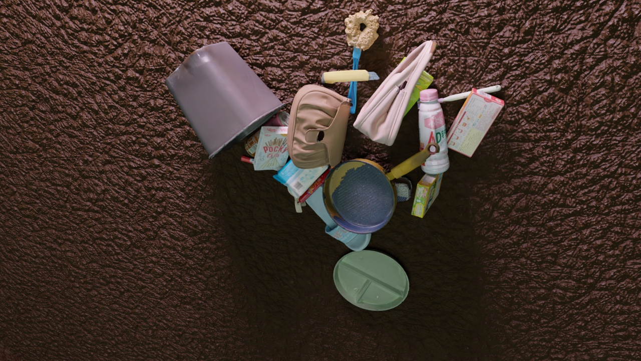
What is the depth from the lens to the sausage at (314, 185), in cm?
125.0
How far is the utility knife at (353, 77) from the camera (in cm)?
108.9
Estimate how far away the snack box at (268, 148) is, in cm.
121.6
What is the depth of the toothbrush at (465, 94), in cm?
107.3
